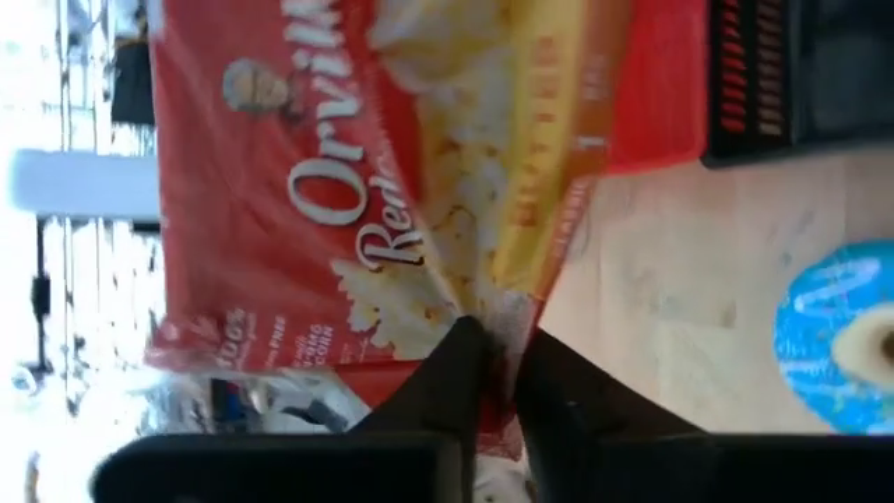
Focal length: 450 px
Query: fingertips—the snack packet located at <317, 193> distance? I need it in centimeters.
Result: Distance is 5.6 centimeters.
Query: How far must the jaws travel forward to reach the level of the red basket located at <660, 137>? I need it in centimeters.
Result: Close to 13.2 centimeters.
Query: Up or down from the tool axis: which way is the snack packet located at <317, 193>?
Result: It's up.
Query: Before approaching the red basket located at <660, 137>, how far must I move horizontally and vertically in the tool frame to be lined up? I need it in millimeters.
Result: The gripper should go 93 millimeters to the right and 35 millimeters up.
